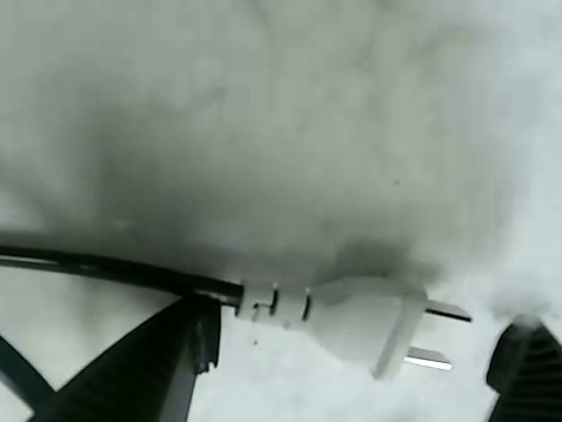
Q: What's the camera's distance to the spot at (243,9)? Round it.
A: 10 cm
Q: How much distance separates the camera from the white two-prong plug near (349,314)? Round it.
A: 12 cm
Q: Please estimate how far the spot at (336,32) lies from the white two-prong plug near (349,314). Round it.
A: 6 cm
Q: what is distance of the spot at (285,209) to the camera
Round it.
A: 11 cm
Q: I want to know how far the spot at (285,209) is from the spot at (362,54). Round it.
A: 3 cm
